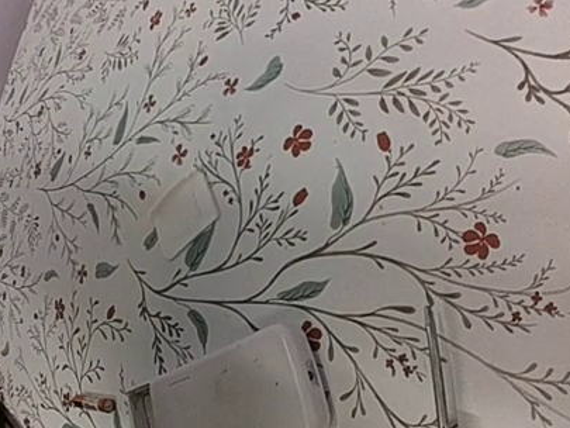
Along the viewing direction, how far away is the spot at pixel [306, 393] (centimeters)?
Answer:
19.1 centimeters
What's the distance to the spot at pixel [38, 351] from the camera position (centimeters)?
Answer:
37.6 centimeters
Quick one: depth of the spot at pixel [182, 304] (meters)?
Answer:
0.268 meters
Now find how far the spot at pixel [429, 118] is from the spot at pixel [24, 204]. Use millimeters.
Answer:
422 millimeters
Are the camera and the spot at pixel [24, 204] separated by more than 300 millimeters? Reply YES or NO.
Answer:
YES
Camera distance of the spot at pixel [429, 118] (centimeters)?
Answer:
19.6 centimeters
